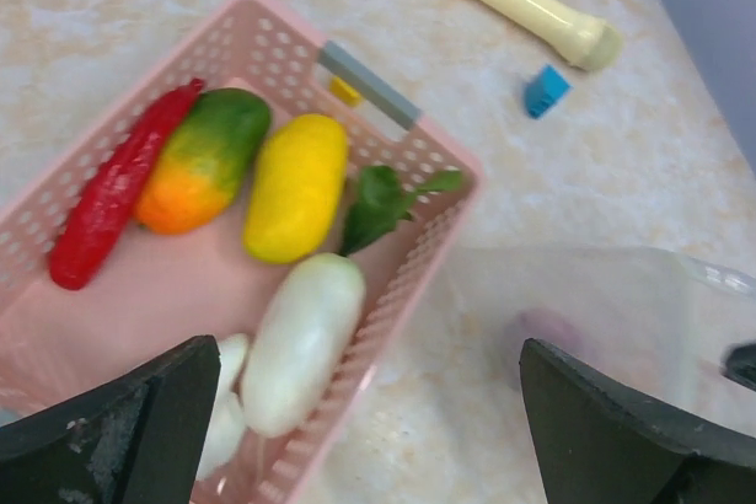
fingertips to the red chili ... 23.6 centimeters
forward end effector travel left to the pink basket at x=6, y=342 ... 9.9 centimeters
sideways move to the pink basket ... left: 22.0 centimeters
